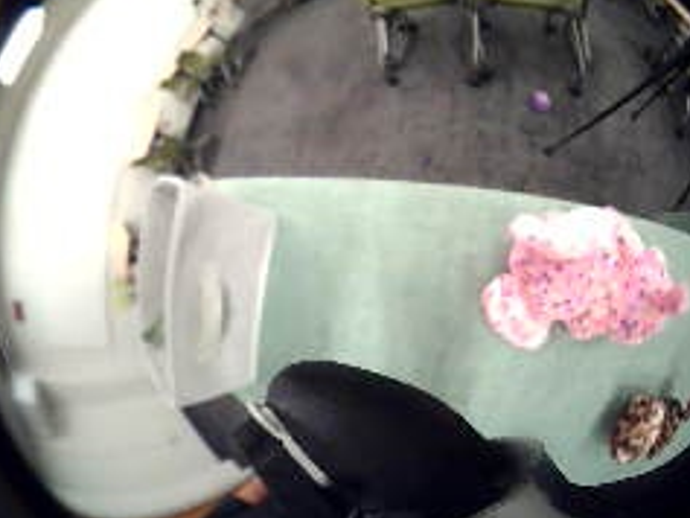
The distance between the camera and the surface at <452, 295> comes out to 22.5 cm.
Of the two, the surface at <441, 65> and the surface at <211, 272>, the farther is the surface at <441, 65>.
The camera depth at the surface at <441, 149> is 91.4 cm.
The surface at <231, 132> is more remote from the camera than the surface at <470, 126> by 81.4 cm.
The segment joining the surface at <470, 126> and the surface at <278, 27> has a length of 231.1 cm.
